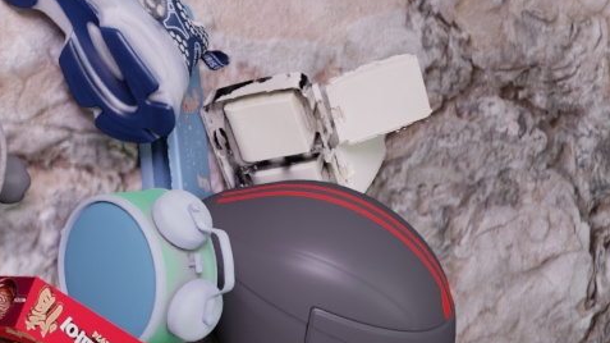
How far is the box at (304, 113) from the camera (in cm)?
101.4
